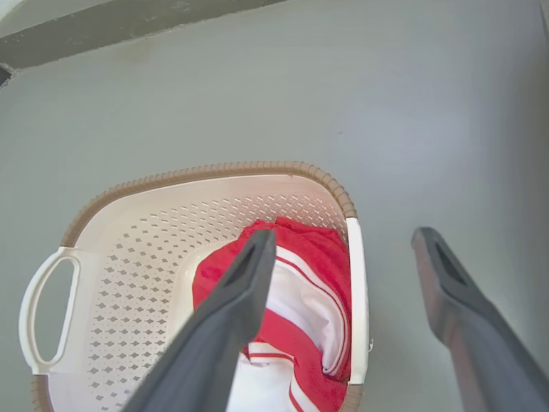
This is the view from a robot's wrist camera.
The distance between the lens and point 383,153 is 16.3 in.
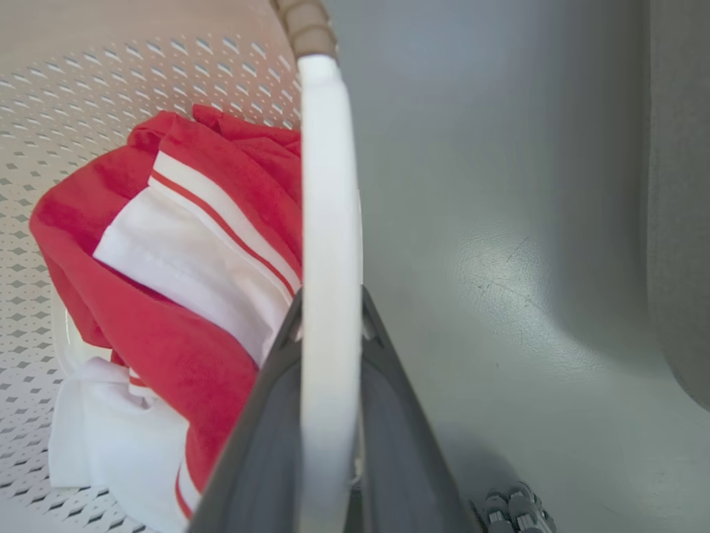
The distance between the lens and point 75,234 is 6.5 in.
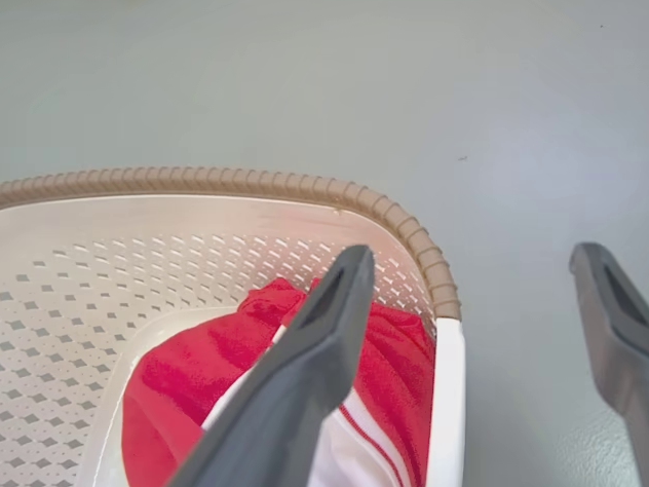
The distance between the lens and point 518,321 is 12.4 in.
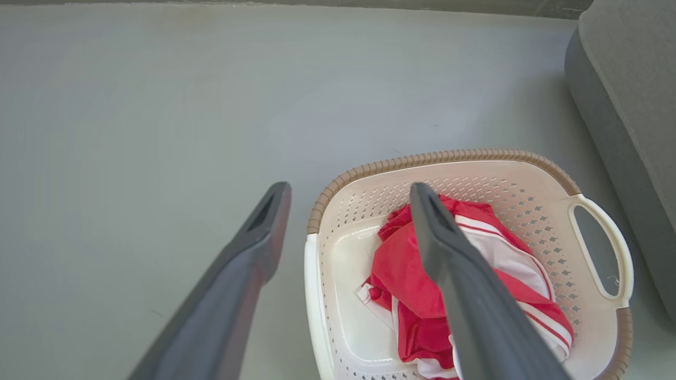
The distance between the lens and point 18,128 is 14.8 in.
